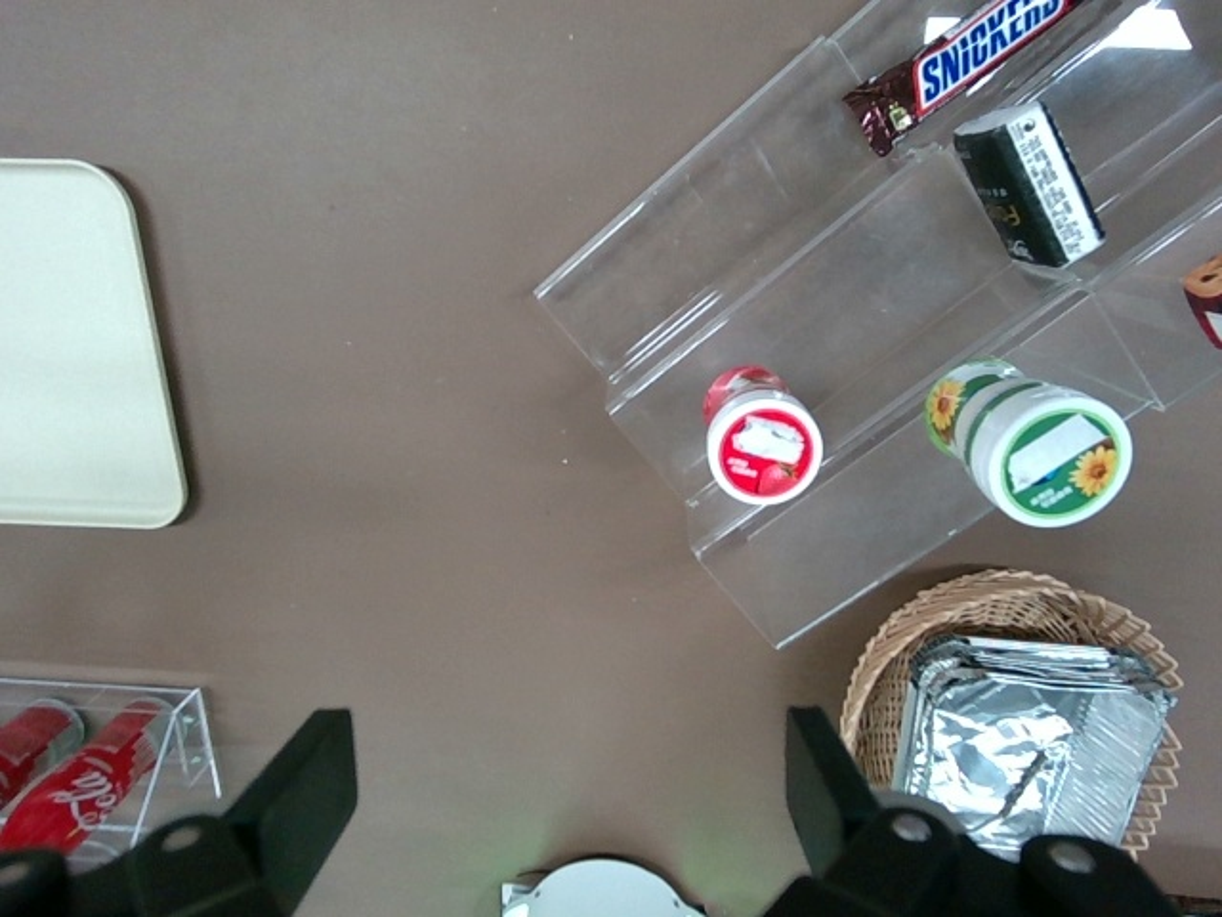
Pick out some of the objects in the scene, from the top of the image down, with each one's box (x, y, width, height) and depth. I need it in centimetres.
- clear plastic bin: [537, 0, 685, 646]; 48.4 cm
- Snickers bar: [844, 0, 242, 157]; 41.9 cm
- small black box: [955, 101, 149, 166]; 33.3 cm
- white rectangular tray: [0, 160, 187, 367]; 55.5 cm
- white red-labeled cup: [705, 365, 118, 141]; 35.0 cm
- wicker basket: [840, 571, 342, 285]; 51.6 cm
- silver foil package: [894, 638, 280, 222]; 50.8 cm
- clear plastic bin: [0, 678, 221, 193]; 65.8 cm
- red bottle: [0, 699, 172, 155]; 52.6 cm

